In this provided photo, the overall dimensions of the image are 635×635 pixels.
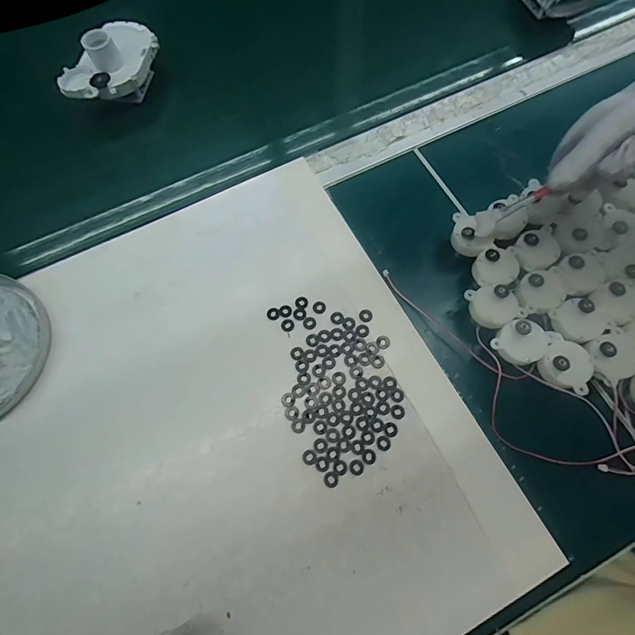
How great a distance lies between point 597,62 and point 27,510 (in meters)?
0.651

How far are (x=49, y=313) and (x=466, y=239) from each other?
34.8cm

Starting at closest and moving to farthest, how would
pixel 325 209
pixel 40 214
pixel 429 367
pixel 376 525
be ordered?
pixel 376 525, pixel 429 367, pixel 325 209, pixel 40 214

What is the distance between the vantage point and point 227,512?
0.256 metres

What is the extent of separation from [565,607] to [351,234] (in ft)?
0.957

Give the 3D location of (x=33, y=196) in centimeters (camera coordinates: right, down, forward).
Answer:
(-139.8, -59.4, 179.5)

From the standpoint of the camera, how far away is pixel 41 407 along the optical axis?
0.903 feet

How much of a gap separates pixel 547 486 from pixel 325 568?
0.163 meters

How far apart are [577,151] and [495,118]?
0.561ft

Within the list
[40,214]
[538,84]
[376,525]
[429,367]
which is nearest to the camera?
[376,525]

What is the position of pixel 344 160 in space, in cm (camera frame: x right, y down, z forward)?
(2.6, -15.1, 35.0)

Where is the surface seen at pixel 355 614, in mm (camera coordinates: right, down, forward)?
(24, 188, 230)

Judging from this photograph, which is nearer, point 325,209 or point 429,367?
point 429,367

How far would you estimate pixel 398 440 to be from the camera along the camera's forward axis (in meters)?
0.265

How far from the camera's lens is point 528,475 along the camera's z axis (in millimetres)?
257

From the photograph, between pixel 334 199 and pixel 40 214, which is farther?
pixel 40 214

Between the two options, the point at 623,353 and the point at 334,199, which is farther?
the point at 334,199

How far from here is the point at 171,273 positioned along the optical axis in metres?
0.317

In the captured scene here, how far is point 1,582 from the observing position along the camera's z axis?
24.3 centimetres

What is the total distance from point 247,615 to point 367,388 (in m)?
0.165

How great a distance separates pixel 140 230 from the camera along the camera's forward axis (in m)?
0.331

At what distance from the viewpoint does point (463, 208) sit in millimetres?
329

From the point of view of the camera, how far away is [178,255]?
0.321 metres
